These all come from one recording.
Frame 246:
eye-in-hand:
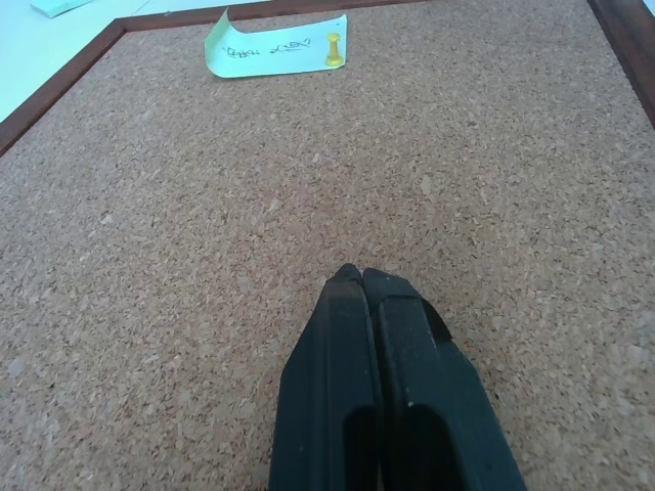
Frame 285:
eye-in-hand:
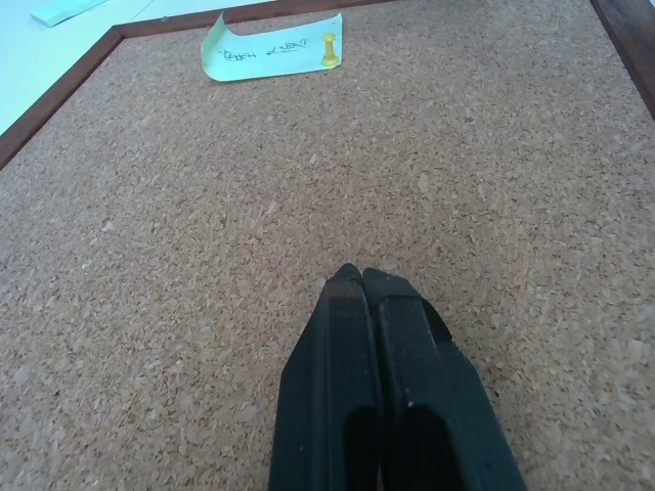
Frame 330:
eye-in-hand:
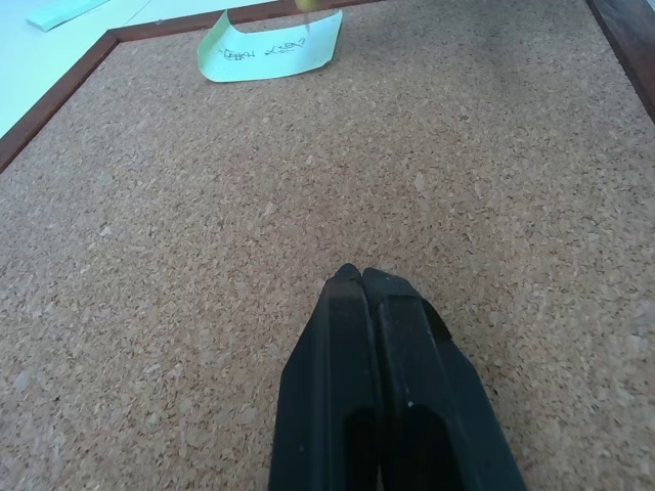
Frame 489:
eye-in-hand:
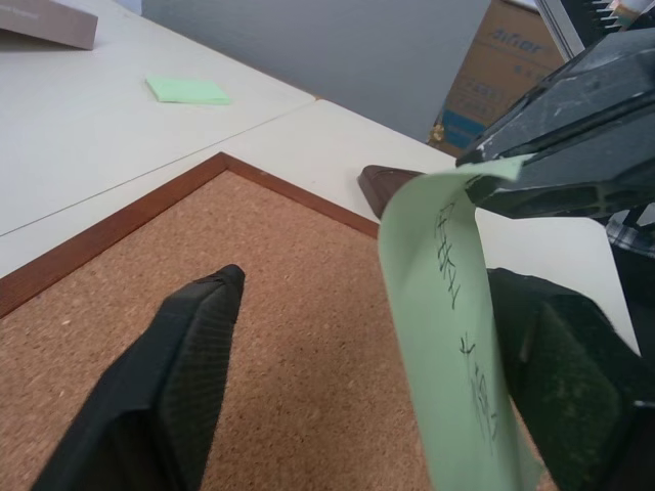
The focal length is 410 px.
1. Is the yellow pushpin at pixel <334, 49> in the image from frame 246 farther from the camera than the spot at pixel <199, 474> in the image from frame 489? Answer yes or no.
yes
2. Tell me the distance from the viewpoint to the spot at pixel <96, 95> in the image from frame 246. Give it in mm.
203 mm
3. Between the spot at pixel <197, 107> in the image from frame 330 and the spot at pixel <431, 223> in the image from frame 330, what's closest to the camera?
the spot at pixel <431, 223> in the image from frame 330
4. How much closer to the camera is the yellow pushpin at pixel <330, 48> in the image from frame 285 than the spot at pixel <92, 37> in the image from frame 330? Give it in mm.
123 mm
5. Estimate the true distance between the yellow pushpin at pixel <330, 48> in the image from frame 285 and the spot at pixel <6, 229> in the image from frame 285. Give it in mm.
156 mm
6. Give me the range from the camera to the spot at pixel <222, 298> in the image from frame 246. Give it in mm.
111 mm
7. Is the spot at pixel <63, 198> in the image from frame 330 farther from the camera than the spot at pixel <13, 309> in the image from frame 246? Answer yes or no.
yes
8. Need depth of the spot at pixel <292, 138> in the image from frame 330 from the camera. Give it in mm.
152 mm
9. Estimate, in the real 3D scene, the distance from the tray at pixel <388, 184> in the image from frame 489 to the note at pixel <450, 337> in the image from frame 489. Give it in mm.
312 mm
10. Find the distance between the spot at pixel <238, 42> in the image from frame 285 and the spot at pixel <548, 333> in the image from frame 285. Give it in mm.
201 mm
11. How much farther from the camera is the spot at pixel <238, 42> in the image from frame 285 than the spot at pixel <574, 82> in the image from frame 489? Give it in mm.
133 mm
